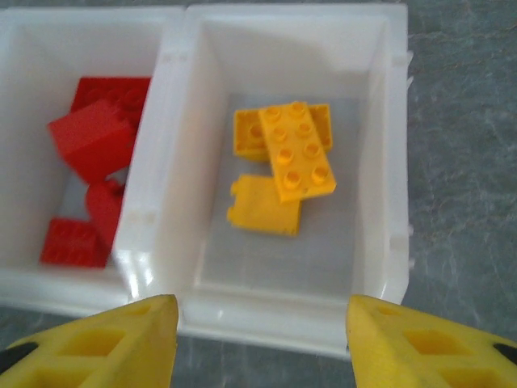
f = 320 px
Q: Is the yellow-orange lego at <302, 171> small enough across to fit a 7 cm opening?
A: Yes
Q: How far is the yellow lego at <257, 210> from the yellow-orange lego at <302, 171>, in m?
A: That's roughly 0.035 m.
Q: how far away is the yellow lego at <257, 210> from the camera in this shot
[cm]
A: About 18.8 cm from the camera.
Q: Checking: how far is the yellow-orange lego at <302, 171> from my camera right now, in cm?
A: About 18.0 cm from the camera.
